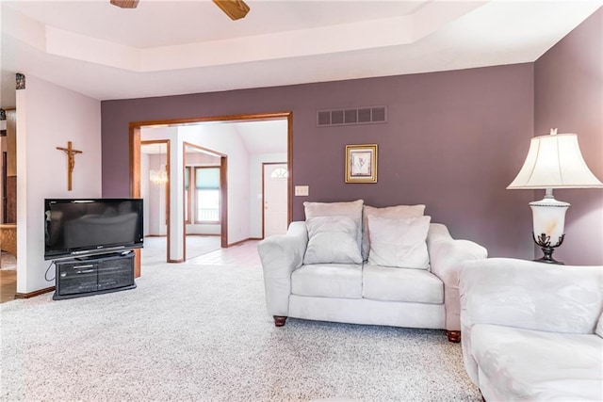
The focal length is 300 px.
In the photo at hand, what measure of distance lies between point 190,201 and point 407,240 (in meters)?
7.62

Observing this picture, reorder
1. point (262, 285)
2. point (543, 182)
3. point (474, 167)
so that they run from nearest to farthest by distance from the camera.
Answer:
point (543, 182) < point (474, 167) < point (262, 285)

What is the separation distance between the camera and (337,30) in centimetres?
266

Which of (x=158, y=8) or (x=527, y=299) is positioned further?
(x=158, y=8)

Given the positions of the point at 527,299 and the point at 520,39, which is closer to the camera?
the point at 527,299

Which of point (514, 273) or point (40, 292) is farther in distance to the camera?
point (40, 292)

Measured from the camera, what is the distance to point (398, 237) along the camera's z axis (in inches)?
102

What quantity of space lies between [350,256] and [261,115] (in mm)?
1994

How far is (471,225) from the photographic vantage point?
305 cm

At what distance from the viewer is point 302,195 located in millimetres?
3475

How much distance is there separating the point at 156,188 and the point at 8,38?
6.60 meters

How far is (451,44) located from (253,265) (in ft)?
12.6

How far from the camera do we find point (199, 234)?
880 centimetres

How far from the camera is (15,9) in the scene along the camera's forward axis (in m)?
2.38

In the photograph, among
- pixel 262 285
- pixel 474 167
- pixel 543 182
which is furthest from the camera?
pixel 262 285

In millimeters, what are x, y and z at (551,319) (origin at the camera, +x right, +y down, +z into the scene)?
(1173, 557, 1410)

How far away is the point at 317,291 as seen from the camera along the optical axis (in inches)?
94.0

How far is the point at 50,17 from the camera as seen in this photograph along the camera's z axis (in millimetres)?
2512

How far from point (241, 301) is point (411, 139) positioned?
2.45 metres

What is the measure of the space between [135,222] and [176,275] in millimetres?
950

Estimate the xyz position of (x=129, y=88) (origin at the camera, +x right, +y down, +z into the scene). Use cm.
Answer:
(-203, -134, 355)

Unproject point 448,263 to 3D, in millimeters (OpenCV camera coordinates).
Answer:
(1080, 455, 2201)

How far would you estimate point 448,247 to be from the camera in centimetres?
231
